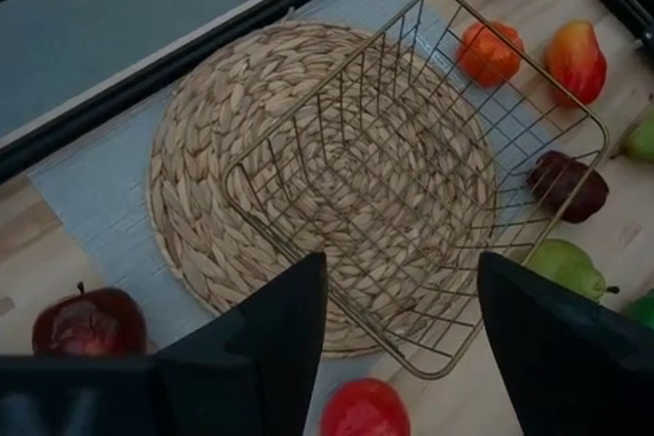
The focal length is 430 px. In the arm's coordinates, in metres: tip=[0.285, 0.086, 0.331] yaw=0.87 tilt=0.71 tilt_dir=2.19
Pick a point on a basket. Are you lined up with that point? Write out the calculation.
Basket: pixel (379, 181)
Spot straight below the gripper: (306, 330)
Offset right in the image: about 0.070 m
Offset up in the image: about 0.156 m
Image right, in the arm's axes = (cos(yaw), sin(yaw)) = (cos(0.87), sin(0.87)) = (0.645, 0.764)
Image up, in the arm's axes = (-sin(yaw), cos(yaw)) = (-0.764, 0.645)
Move = offset right * image right + offset up * image up = 0.070 * (0.645, 0.764) + 0.156 * (-0.764, 0.645) = (-0.074, 0.154) m
Target = tip + move = (0.285, 0.086) + (-0.074, 0.154) = (0.211, 0.240) m
Length of the move = sqrt((-0.074)^2 + 0.154^2) = 0.171 m
Lined up (within 0.02 m)? 0.171 >= 0.02, so no
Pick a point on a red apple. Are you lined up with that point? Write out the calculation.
Red apple: pixel (90, 324)
Spot straight below the gripper: (306, 330)
Offset right in the image: about -0.170 m
Offset up in the image: about -0.001 m
Image right, in the arm's axes = (cos(yaw), sin(yaw)) = (cos(0.87), sin(0.87)) = (0.645, 0.764)
Image up, in the arm's axes = (-sin(yaw), cos(yaw)) = (-0.764, 0.645)
Move = offset right * image right + offset up * image up = -0.170 * (0.645, 0.764) + (-0.001) * (-0.764, 0.645) = (-0.109, -0.131) m
Target = tip + move = (0.285, 0.086) + (-0.109, -0.131) = (0.176, -0.045) m
Length of the move = sqrt((-0.109)^2 + (-0.131)^2) = 0.170 m
Lined up (within 0.02 m)? 0.170 >= 0.02, so no
